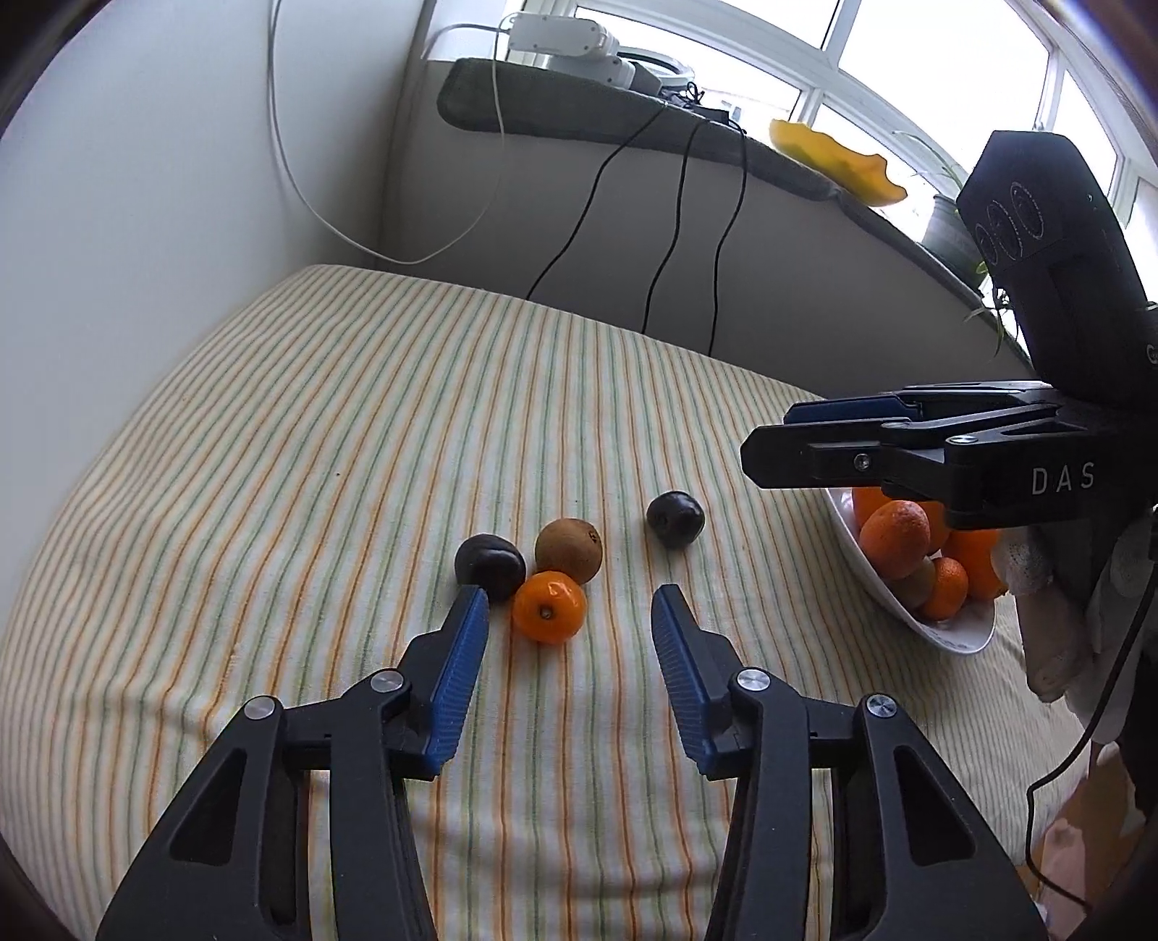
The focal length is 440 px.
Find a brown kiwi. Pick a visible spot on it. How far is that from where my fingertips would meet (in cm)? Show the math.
Where the fingertips would meet: pixel (568, 594), depth ≈ 13.1 cm
Brown kiwi: pixel (569, 549), depth ≈ 15.4 cm
Forward = object depth − fingertip depth = 15.4 − 13.1 = 2.3 cm
Right of the fingertips ≈ 0.0 cm
Down from the fingertips ≈ -1.0 cm
Straight-line distance = √(forward² + right² + down²) = √(2.3² + 0.0² + (-1.0)²) = 2.5 cm
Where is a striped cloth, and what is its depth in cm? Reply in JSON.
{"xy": [362, 435], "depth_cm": 18.7}
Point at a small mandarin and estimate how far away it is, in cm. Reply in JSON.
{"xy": [548, 606], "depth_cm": 13.3}
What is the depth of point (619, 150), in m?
0.347
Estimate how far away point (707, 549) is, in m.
0.198
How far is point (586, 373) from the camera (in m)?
0.266
